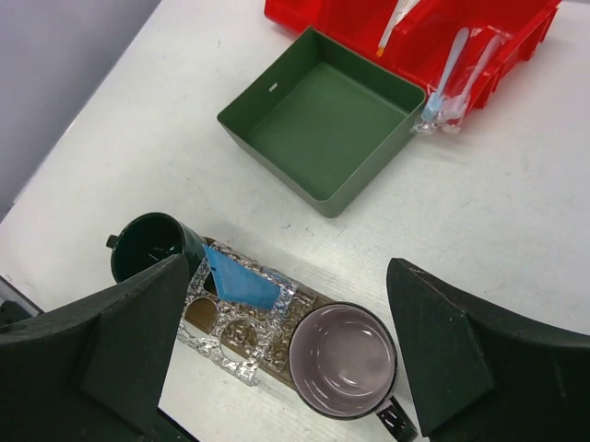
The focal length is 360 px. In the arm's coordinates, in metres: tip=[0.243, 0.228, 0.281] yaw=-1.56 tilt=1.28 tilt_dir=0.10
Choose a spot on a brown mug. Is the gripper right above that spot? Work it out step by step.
Brown mug: at (343, 354)
Where the gripper would land: (355, 326)
Offset right in the picture ≈ -0.015 m
Offset up in the picture ≈ -0.026 m
Picture right, in the arm's axes = (cos(yaw), sin(yaw)) = (cos(-1.56), sin(-1.56)) = (0.011, -1.000)
Picture up, in the arm's axes = (-sin(yaw), cos(yaw)) = (1.000, 0.011)
Move = offset right × picture right + offset up × picture up = -0.015 × (0.011, -1.000) + (-0.026) × (1.000, 0.011) = (-0.026, 0.015) m
Goal = tip + move = (0.243, 0.228) + (-0.026, 0.015) = (0.217, 0.243) m
Distance to move = √((-0.026)² + 0.015²) = 0.030 m
Lined up (within 0.02 m)? 0.030 ≥ 0.02, so no
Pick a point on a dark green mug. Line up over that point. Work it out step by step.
Dark green mug: at (154, 237)
Where the gripper would land: (355, 326)
Offset right in the picture ≈ -0.224 m
Offset up in the picture ≈ 0.104 m
Picture right, in the arm's axes = (cos(yaw), sin(yaw)) = (cos(-1.56), sin(-1.56)) = (0.011, -1.000)
Picture up, in the arm's axes = (-sin(yaw), cos(yaw)) = (1.000, 0.011)
Move = offset right × picture right + offset up × picture up = -0.224 × (0.011, -1.000) + 0.104 × (1.000, 0.011) = (0.102, 0.225) m
Goal = tip + move = (0.243, 0.228) + (0.102, 0.225) = (0.345, 0.453) m
Distance to move = √(0.102² + 0.225²) = 0.247 m
Already lined up (within 0.02 m)? 0.247 ≥ 0.02, so no
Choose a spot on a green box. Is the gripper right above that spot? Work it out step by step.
Green box: at (326, 117)
Where the gripper would land: (355, 326)
Offset right in the picture ≈ -0.026 m
Offset up in the picture ≈ 0.288 m
Picture right, in the arm's axes = (cos(yaw), sin(yaw)) = (cos(-1.56), sin(-1.56)) = (0.011, -1.000)
Picture up, in the arm's axes = (-sin(yaw), cos(yaw)) = (1.000, 0.011)
Move = offset right × picture right + offset up × picture up = -0.026 × (0.011, -1.000) + 0.288 × (1.000, 0.011) = (0.288, 0.029) m
Goal = tip + move = (0.243, 0.228) + (0.288, 0.029) = (0.531, 0.257) m
Distance to move = √(0.288² + 0.029²) = 0.289 m
Lined up (within 0.02 m)? 0.289 ≥ 0.02, so no
